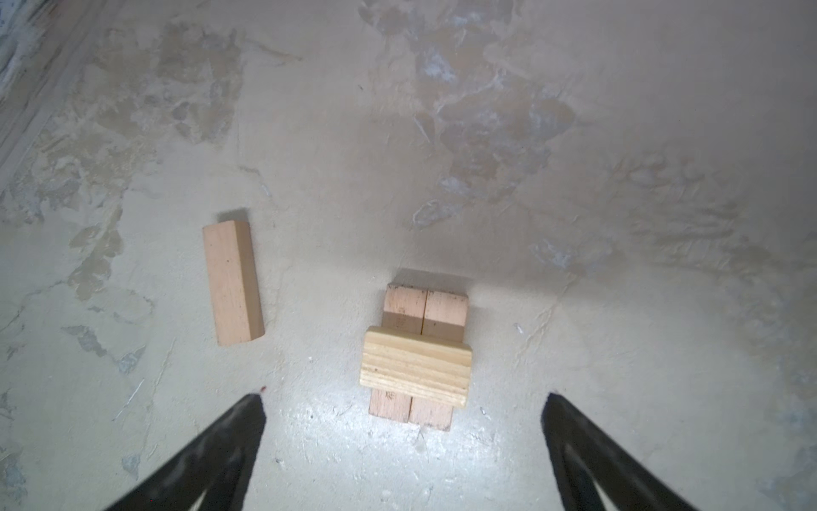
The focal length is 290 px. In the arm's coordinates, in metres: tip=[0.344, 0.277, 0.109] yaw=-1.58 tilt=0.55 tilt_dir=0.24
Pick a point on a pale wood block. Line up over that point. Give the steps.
Pale wood block: pixel (228, 242)
Where the gripper would land: (418, 358)
Error right in the image ≈ -0.126 m
Error up in the image ≈ 0.063 m
Image right, in the arm's axes = (cos(yaw), sin(yaw)) = (cos(-1.58), sin(-1.58)) = (-0.009, -1.000)
Image up, in the arm's axes = (-sin(yaw), cos(yaw)) = (1.000, -0.009)
Move = error right × image right + error up × image up = -0.126 × (-0.009, -1.000) + 0.063 × (1.000, -0.009) = (0.064, 0.125) m
Target = tip + move = (0.344, 0.277) + (0.064, 0.125) = (0.408, 0.402) m
Length of the move = √(0.064² + 0.125²) = 0.140 m
Lined up already (within 0.02 m)? 0.140 ≥ 0.02, so no
